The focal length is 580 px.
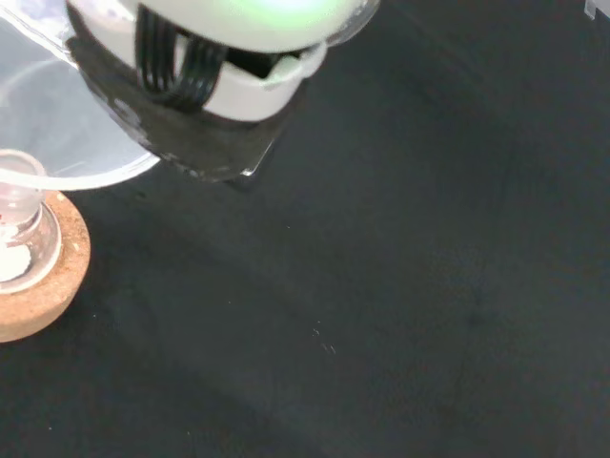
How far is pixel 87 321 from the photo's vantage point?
30.6cm

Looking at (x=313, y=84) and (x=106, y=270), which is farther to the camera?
(x=313, y=84)

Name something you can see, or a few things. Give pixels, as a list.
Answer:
- cork ring (42, 285)

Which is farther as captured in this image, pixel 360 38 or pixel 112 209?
pixel 360 38

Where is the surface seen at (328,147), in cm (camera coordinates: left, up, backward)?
(-1.6, 6.3, -44.4)

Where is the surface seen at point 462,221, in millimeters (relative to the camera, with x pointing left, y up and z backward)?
(-128, 7, -482)

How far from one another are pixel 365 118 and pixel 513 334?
20.7 cm

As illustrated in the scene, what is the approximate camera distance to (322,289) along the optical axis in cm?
38.6

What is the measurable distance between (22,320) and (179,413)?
3.67 inches

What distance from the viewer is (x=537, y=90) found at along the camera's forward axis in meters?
0.629

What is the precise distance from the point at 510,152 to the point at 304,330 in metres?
0.305

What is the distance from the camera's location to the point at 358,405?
14.27 inches

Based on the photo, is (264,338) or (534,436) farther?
(534,436)

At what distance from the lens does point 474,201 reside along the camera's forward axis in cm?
50.0

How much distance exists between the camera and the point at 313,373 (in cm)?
35.7

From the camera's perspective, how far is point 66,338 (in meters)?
0.298

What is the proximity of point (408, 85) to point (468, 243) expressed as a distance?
6.10 inches

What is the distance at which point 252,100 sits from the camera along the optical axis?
0.117 m
